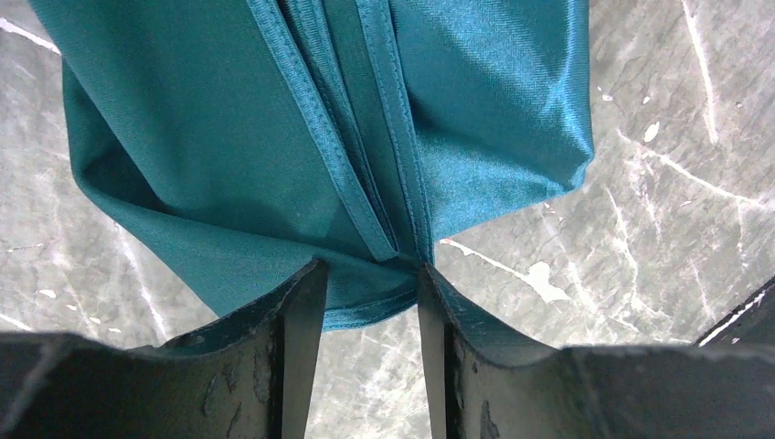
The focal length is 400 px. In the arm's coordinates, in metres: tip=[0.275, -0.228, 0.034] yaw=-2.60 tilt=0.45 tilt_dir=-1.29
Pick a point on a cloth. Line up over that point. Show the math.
Cloth: at (300, 130)
Where the gripper would land: (368, 257)
Error right in the picture ~ -0.023 m
Error up in the picture ~ 0.050 m
Picture right, in the arm's axes = (cos(yaw), sin(yaw)) = (cos(-2.60), sin(-2.60)) = (-0.857, -0.516)
Picture up, in the arm's axes = (-sin(yaw), cos(yaw)) = (0.516, -0.857)
Move = error right * picture right + error up * picture up = -0.023 * (-0.857, -0.516) + 0.050 * (0.516, -0.857) = (0.046, -0.031) m
New position = tip + move = (0.275, -0.228) + (0.046, -0.031) = (0.321, -0.259) m
Length of the move = sqrt(0.046**2 + (-0.031)**2) = 0.055 m
Already lined up (within 0.02 m)? 0.055 >= 0.02, so no
